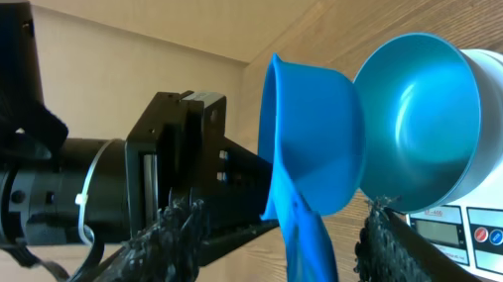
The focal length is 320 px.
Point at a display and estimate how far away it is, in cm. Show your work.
Position in the image: (438, 232)
Opposite edges: (417, 227), (457, 235)
Apparent size = sqrt((457 - 417)^2 + (235 - 227)^2) = 41 px
Actual size ≈ 4.5 cm
Depth = focal length * actual size / apparent size = 320 * 4.5 / 41 = 35.1 cm
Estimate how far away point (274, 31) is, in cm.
80.7
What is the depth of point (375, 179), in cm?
34.3
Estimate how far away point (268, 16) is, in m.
0.747
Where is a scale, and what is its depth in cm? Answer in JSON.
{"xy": [497, 231], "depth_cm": 28.2}
